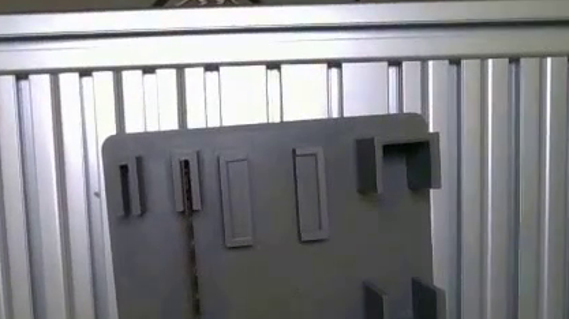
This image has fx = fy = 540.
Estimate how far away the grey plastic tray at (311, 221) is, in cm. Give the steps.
True size: about 20.3 cm
Edge pixels: (118, 297), (431, 274)
Apparent size = sqrt((431 - 118)^2 + (297 - 274)^2) = 314 px
Depth = focal length * true size / apparent size = 540 * 20.3 / 314 = 34.9 cm
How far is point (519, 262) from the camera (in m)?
0.360
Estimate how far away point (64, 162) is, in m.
0.343
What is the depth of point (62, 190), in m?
0.344
